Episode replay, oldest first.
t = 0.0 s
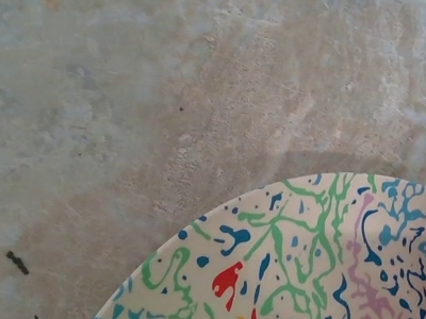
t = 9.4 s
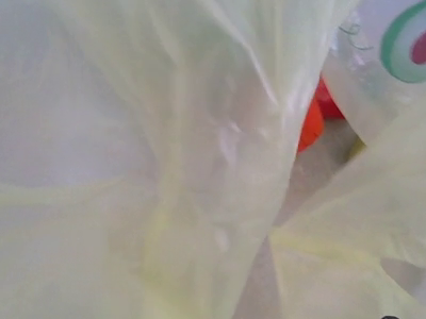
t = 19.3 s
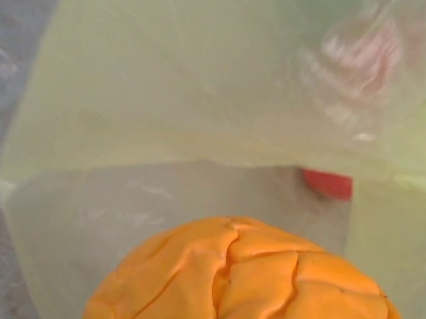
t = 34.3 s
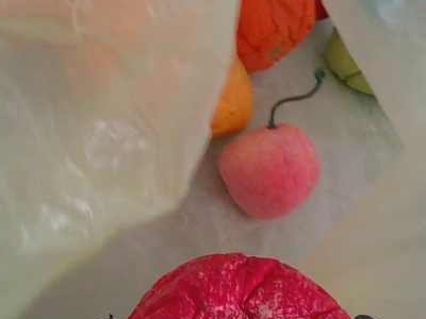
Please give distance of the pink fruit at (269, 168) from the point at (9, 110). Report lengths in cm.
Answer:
10.6cm
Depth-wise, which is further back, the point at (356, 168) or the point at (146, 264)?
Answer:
The point at (356, 168)
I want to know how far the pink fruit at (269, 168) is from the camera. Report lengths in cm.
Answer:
17.1cm
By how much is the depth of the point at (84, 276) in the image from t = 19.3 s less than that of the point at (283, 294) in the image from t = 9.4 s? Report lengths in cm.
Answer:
7.3cm
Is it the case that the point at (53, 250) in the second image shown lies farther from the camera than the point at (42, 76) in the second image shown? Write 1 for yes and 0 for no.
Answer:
0
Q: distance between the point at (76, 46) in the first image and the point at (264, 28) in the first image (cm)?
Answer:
8.4cm
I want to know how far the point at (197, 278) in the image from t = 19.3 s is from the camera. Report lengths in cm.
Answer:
7.3cm
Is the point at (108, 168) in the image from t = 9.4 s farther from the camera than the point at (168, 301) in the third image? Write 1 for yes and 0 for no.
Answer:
1
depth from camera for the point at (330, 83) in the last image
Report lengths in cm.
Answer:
25.6cm
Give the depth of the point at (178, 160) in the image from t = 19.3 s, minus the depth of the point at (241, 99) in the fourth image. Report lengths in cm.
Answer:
3.7cm
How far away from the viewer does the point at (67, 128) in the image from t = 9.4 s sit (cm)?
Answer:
29.1cm
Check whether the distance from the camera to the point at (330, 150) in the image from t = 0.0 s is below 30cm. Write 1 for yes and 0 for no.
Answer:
1
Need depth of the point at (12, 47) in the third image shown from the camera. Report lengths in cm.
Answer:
20.9cm
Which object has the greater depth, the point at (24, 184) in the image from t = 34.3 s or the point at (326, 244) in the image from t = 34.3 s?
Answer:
The point at (326, 244) in the image from t = 34.3 s
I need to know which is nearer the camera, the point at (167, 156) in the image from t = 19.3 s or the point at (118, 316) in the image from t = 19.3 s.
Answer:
The point at (118, 316) in the image from t = 19.3 s
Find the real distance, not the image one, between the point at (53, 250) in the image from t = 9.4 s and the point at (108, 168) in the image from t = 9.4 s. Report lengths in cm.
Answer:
6.6cm
